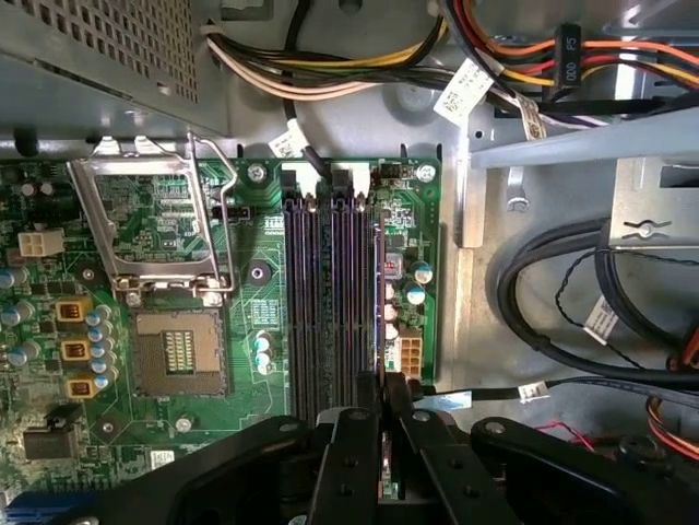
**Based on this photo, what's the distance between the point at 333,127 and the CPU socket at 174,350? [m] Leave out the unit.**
0.125

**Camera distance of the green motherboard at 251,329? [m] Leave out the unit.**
0.199

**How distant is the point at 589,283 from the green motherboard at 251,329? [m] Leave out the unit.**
0.166

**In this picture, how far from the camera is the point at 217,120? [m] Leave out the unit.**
0.172

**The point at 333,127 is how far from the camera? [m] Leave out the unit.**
0.190

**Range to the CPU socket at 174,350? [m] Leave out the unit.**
0.199

